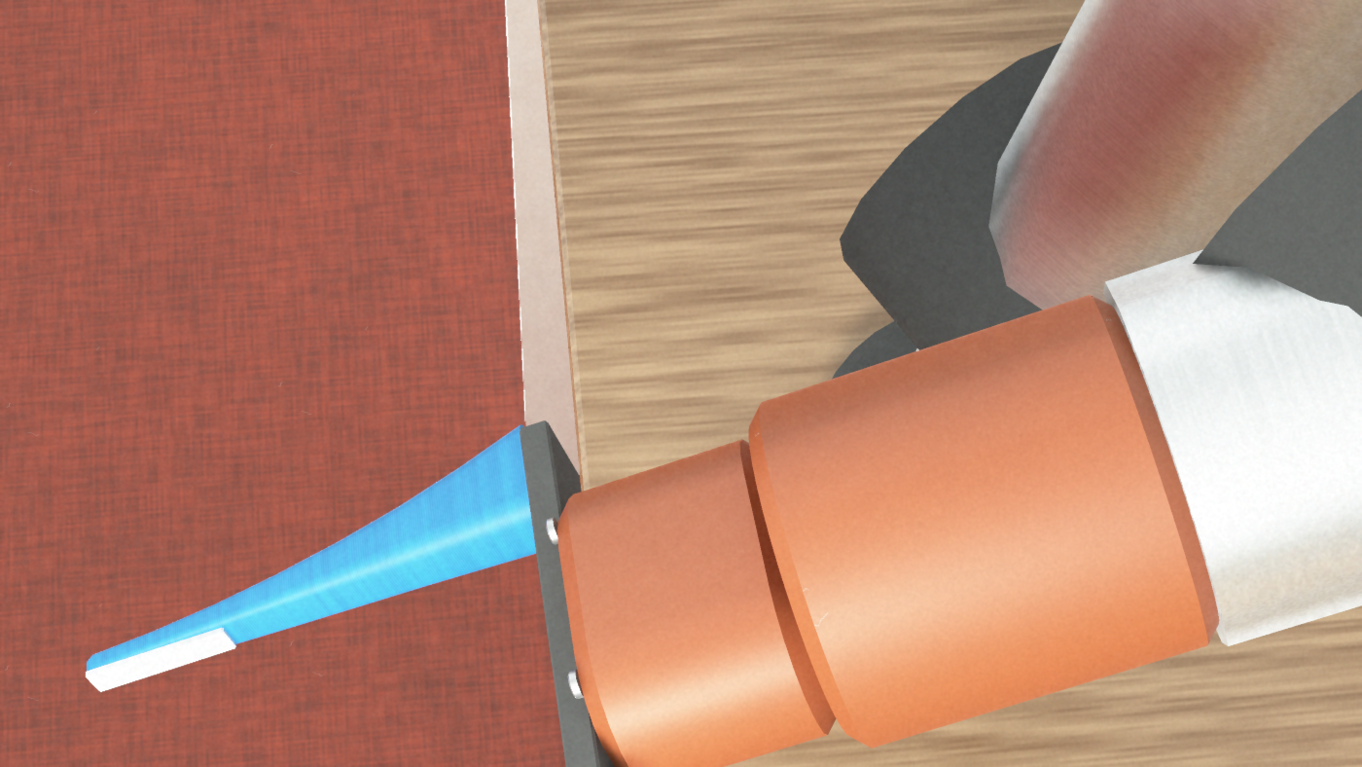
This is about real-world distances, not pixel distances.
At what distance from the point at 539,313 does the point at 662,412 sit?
51.3 centimetres

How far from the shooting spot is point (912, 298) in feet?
2.003

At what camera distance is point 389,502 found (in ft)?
5.082

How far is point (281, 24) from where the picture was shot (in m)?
1.680

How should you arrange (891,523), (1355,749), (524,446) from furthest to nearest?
(1355,749) → (524,446) → (891,523)

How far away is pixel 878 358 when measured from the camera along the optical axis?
0.767 m

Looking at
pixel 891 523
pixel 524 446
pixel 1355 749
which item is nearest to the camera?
pixel 891 523

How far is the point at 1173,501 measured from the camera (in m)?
0.374

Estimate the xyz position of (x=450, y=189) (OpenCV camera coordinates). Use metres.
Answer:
(-0.164, -0.138, 1.637)

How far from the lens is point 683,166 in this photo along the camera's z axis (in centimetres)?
82.9

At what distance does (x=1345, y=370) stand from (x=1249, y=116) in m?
0.135

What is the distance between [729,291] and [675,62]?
0.306ft

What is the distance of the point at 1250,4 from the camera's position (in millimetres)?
464

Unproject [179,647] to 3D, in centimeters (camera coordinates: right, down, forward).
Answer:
(-9.7, 5.1, 44.6)

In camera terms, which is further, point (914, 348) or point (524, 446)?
point (914, 348)

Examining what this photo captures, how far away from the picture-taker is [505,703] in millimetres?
1502

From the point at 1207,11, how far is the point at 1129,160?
55 millimetres

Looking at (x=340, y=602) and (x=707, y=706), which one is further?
(x=340, y=602)

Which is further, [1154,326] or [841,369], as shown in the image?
[841,369]

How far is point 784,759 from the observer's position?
0.751 m

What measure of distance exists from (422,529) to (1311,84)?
0.206 metres

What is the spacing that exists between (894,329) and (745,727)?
38.9 centimetres

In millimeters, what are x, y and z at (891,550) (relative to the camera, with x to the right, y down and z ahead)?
(35, 28, 379)
